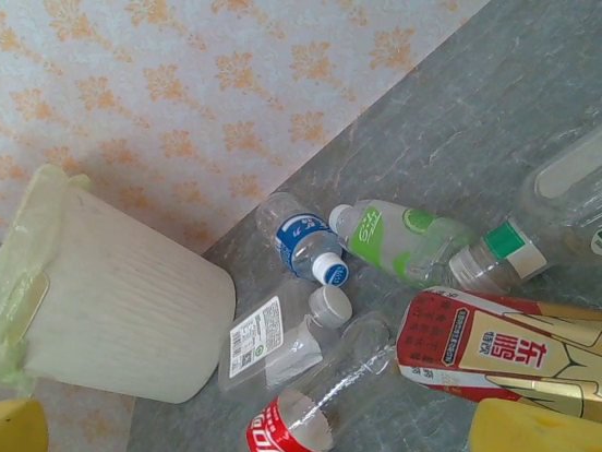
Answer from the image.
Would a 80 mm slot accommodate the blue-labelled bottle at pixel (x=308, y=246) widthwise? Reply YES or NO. YES
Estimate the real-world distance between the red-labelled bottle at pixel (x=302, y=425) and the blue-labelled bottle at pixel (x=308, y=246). Around 173 mm
